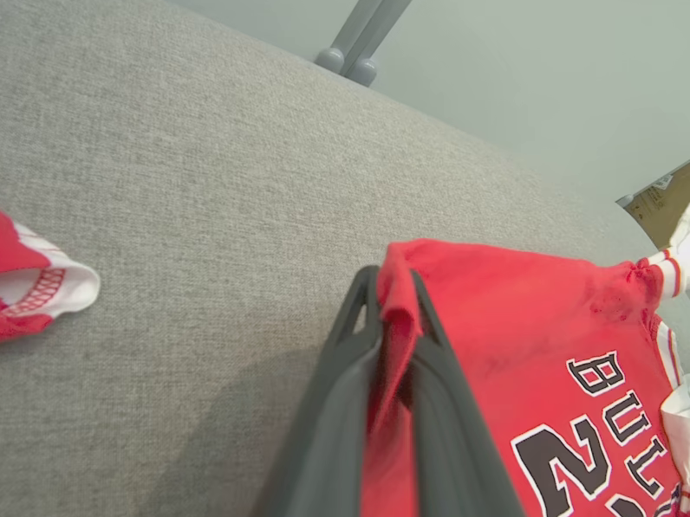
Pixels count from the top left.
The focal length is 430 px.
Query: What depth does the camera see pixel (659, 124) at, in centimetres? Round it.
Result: 84 cm.
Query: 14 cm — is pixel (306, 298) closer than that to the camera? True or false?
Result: False.
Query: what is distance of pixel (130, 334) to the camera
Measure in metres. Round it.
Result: 0.14 m.
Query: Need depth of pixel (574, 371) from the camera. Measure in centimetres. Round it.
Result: 25 cm.
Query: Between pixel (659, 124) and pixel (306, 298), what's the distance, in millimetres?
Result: 985 mm.
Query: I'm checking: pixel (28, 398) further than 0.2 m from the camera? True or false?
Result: False.
